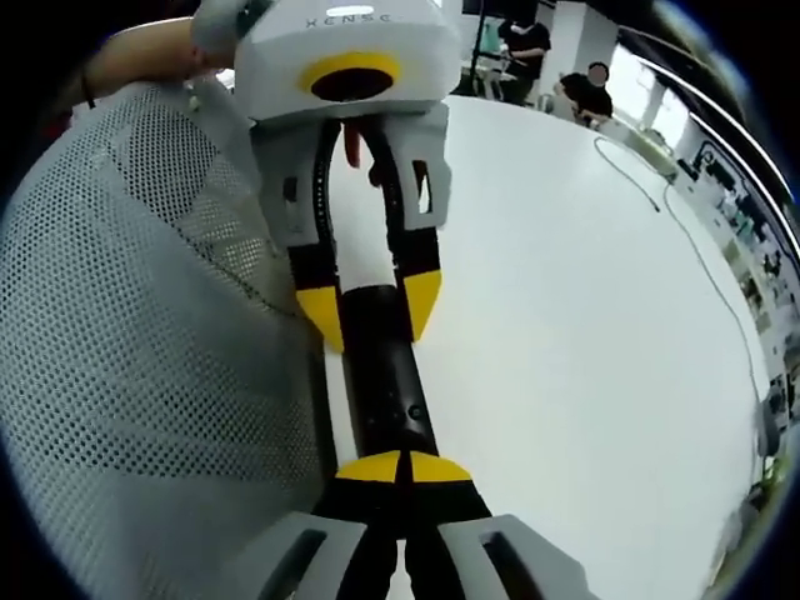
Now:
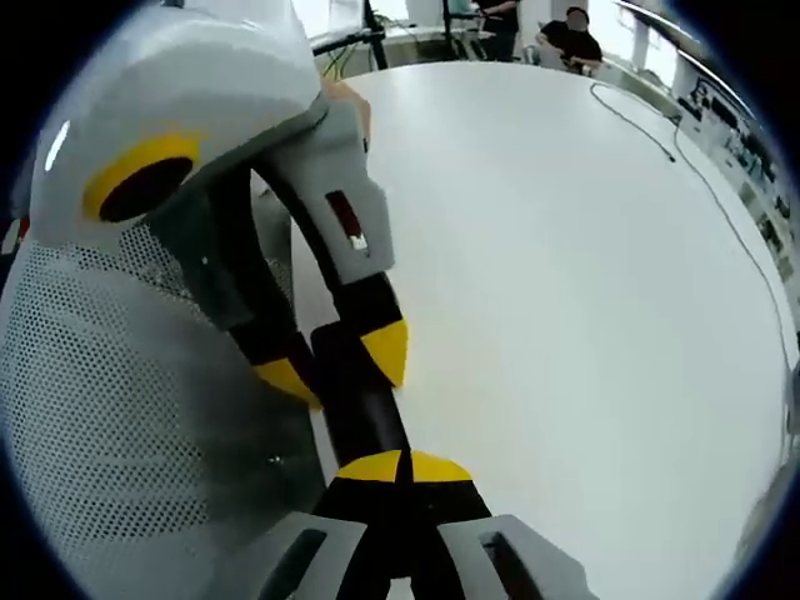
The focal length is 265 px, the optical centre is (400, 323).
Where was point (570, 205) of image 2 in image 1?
[562, 230]
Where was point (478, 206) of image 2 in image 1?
[487, 218]
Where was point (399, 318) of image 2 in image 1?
[438, 268]
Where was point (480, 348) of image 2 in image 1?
[485, 322]
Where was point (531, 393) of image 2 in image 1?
[526, 363]
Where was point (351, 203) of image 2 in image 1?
[429, 172]
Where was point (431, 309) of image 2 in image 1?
[446, 286]
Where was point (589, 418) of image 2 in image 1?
[573, 392]
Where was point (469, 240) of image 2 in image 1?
[479, 241]
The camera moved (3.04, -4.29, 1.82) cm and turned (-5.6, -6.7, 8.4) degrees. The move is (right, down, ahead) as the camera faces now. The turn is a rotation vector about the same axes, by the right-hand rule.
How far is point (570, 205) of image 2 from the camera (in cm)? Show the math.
Match in image 1: (562, 230)
Lens distortion: too large to triangulate
Depth by eye ≈ 18.3 cm
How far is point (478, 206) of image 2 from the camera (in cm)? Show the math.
Match in image 1: (487, 218)
Lens distortion: too large to triangulate
Depth by eye ≈ 19.2 cm
